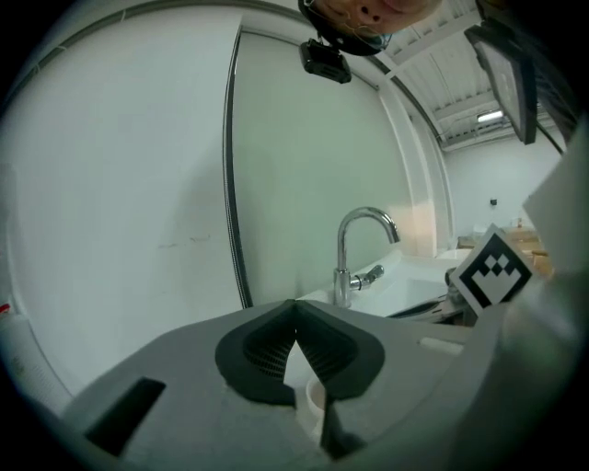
The spot at pixel 245,265 or the spot at pixel 408,257: which one is nearer the camera? Tell me briefly. Closer: the spot at pixel 245,265
What's the camera depth reading for the spot at pixel 342,206 in millimetres? Roughly is fine. Tell me briefly. 641 mm, roughly.
Identify the one closer to the camera: the spot at pixel 185,171 or the spot at pixel 268,124. Tell me briefly. Looks like the spot at pixel 185,171.
Say which is nearer to the lens: the spot at pixel 270,139 or the spot at pixel 320,174. Tell me briefly. Looks like the spot at pixel 270,139.
Please estimate how far the spot at pixel 185,171 lies from the spot at pixel 270,139. In millimetres, please. Roughly is fine. Tell me briefly. Around 371 mm, point to point.
